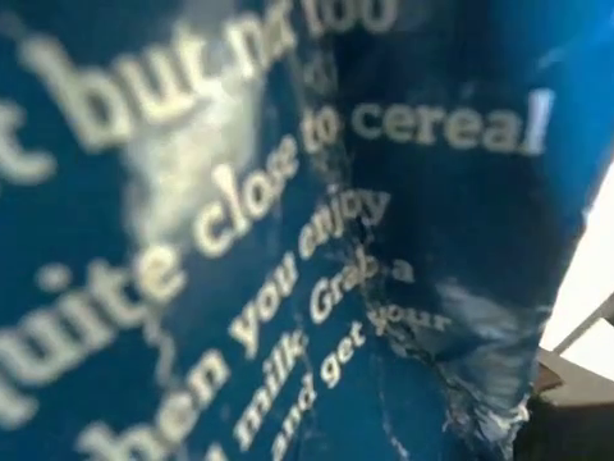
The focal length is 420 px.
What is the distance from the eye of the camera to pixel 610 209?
0.44 metres

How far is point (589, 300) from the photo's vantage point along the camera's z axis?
0.46 m

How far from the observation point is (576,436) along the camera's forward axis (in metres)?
0.05

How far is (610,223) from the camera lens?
17.61 inches

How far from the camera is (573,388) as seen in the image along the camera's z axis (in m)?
0.06
